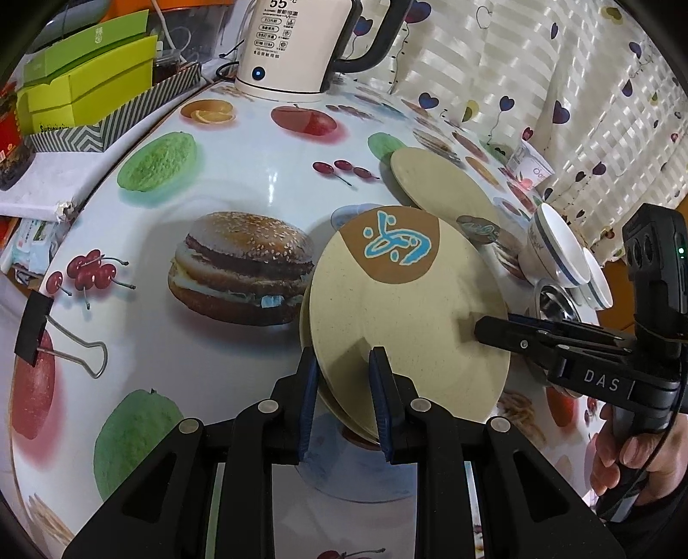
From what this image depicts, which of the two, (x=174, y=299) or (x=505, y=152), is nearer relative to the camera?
(x=174, y=299)

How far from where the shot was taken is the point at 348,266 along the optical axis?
0.14 m

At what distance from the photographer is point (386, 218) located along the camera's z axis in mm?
157

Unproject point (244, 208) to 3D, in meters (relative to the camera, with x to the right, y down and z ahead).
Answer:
(-0.072, -0.060, 0.181)

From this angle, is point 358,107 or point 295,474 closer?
point 295,474

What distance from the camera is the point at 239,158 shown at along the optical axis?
20.5 cm

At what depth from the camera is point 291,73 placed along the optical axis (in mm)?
255

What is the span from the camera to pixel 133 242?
138mm

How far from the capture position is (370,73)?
0.43 metres

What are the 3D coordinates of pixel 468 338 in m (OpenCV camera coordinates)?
(0.086, 0.034, 0.163)

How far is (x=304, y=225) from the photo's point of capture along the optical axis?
0.19m

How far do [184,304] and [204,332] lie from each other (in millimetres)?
21

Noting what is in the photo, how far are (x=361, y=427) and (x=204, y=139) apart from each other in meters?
0.27

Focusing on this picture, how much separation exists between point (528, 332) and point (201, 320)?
0.19m

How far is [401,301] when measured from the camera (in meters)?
0.16

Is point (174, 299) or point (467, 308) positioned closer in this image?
point (174, 299)

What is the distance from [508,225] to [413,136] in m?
0.20

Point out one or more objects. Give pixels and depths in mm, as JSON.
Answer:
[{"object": "fruit-print table", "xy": [241, 180], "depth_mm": 193}]
